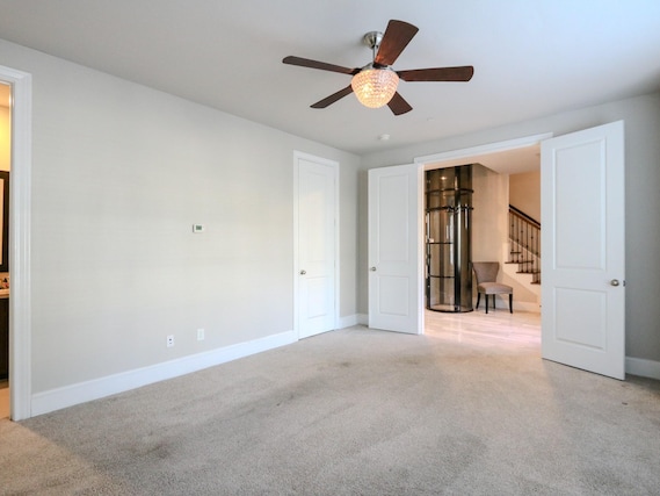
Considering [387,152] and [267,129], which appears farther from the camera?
[387,152]

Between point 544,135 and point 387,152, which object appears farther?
point 387,152

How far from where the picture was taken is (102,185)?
305 centimetres

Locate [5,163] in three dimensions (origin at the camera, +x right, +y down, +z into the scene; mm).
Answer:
(-3243, -847, 3803)

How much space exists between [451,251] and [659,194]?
11.9ft

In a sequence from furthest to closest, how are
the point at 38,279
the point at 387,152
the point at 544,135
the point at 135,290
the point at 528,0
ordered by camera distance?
the point at 387,152 → the point at 544,135 → the point at 135,290 → the point at 38,279 → the point at 528,0

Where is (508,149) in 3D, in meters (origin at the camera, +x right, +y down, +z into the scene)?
(2.08, -1.15, 4.21)

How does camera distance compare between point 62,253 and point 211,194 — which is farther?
point 211,194

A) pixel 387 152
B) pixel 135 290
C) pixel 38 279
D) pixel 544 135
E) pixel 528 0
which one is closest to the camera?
pixel 528 0

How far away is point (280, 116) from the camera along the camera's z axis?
3.99m

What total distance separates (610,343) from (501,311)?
3539mm

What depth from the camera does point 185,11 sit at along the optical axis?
2233 millimetres

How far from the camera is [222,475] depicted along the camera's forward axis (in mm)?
1944

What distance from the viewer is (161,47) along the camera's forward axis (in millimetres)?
2641

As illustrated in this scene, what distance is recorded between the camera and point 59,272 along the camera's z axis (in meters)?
2.82

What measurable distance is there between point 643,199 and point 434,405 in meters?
2.76

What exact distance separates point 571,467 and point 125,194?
12.0 ft

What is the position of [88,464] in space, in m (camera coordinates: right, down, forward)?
(-1.33, 1.19, 2.08)

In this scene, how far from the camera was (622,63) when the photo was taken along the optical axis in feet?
9.03

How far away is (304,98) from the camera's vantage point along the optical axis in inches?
136

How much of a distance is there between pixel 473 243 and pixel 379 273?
10.5 feet

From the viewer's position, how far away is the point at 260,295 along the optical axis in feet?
13.9

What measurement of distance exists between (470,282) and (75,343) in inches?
245
